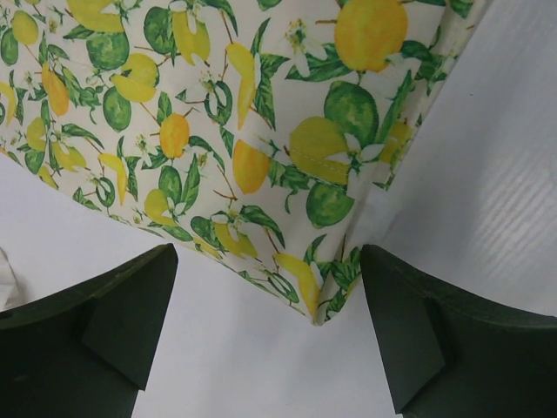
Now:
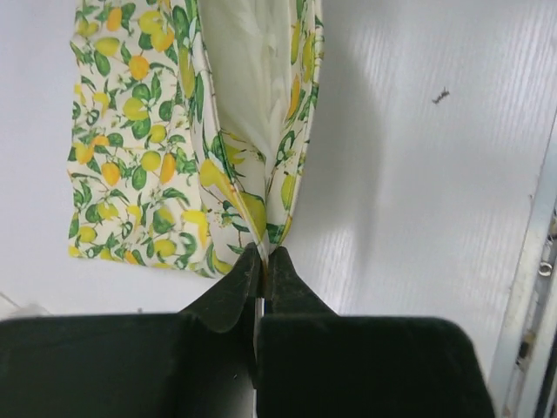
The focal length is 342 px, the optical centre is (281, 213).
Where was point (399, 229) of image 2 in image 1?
hidden
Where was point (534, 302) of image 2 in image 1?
out of view
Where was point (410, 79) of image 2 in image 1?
out of view
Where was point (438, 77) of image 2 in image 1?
out of view
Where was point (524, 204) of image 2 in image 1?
out of view
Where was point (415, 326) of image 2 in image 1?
on the gripper
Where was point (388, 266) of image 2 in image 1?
hidden
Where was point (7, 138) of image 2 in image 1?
out of view
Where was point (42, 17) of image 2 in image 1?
out of view
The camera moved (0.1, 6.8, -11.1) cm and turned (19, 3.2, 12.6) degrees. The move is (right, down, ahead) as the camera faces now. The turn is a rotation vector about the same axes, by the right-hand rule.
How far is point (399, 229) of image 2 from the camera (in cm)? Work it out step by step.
Match in image 1: hidden, so can't triangulate
Depth ≈ 25.3 cm
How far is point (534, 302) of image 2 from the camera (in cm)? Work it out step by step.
Match in image 1: out of view, so can't triangulate
Depth ≈ 22.7 cm
